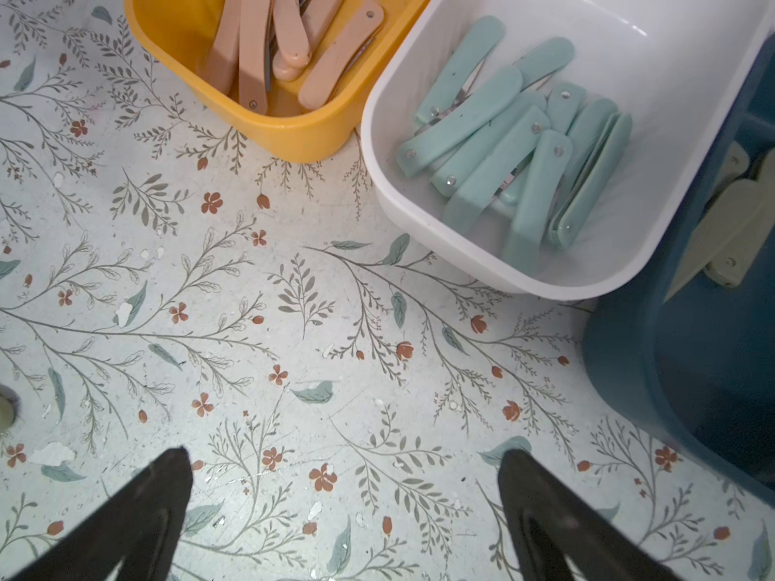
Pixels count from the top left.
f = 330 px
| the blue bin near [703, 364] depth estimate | 213 mm. |
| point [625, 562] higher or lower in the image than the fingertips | Lower. |
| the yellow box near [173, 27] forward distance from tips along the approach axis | 228 mm. |
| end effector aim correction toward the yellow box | Left by 128 mm; up by 139 mm. |
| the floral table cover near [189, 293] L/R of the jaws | Left. |
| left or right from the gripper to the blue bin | Right. |
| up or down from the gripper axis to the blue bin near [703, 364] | Down. |
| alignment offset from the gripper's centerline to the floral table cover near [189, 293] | Left by 116 mm; down by 25 mm. |
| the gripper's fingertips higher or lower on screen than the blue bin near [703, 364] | Lower. |
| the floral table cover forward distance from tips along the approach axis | 149 mm. |
